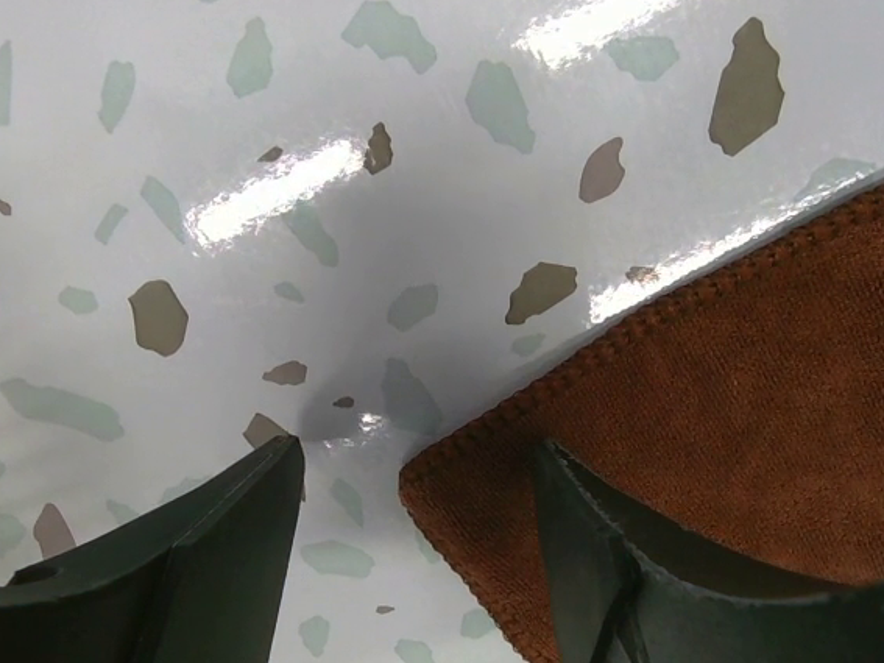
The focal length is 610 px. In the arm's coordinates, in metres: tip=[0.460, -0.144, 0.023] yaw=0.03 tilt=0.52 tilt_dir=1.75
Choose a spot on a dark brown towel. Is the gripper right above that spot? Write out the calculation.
Dark brown towel: at (758, 403)
Spot straight below the gripper: (417, 434)
Offset right in the picture: about 0.082 m
Offset up in the picture: about 0.012 m
Picture right, in the arm's axes = (cos(yaw), sin(yaw)) = (cos(0.03), sin(0.03)) = (1.000, 0.030)
Picture up, in the arm's axes = (-sin(yaw), cos(yaw)) = (-0.030, 1.000)
Move = offset right * picture right + offset up * picture up = 0.082 * (1.000, 0.030) + 0.012 * (-0.030, 1.000) = (0.082, 0.014) m
Target = tip + move = (0.460, -0.144) + (0.082, 0.014) = (0.542, -0.130) m
Distance to move = sqrt(0.082^2 + 0.014^2) = 0.083 m
Lined up (within 0.02 m)? 0.083 >= 0.02, so no
